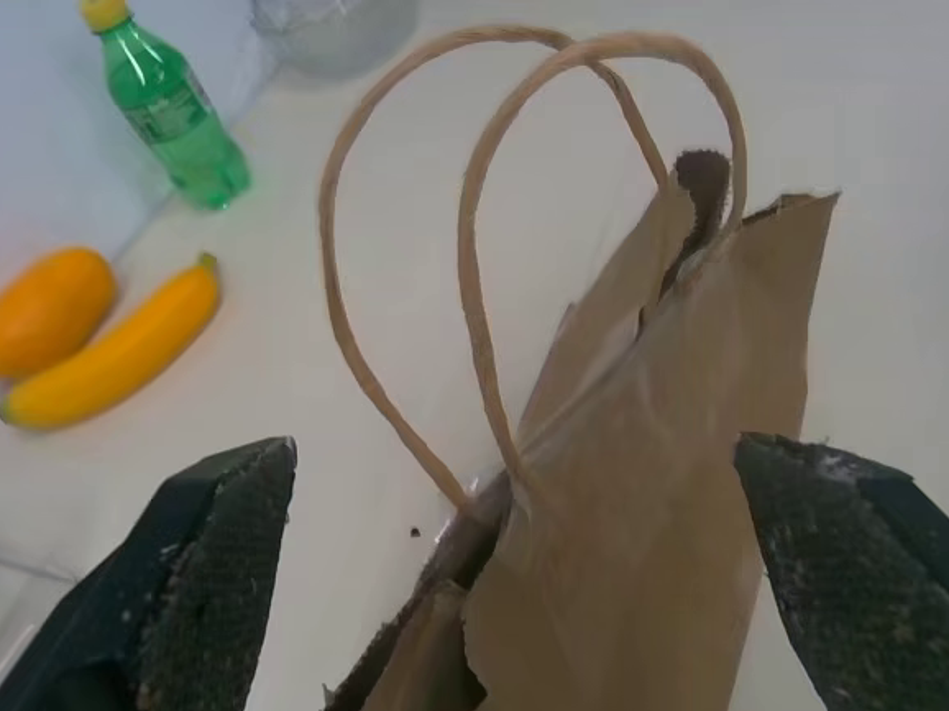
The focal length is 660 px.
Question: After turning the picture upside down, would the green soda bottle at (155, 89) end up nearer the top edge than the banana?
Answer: no

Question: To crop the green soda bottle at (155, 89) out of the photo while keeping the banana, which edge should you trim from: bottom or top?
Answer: top

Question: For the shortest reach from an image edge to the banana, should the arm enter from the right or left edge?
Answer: left

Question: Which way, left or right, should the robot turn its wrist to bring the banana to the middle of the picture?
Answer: left

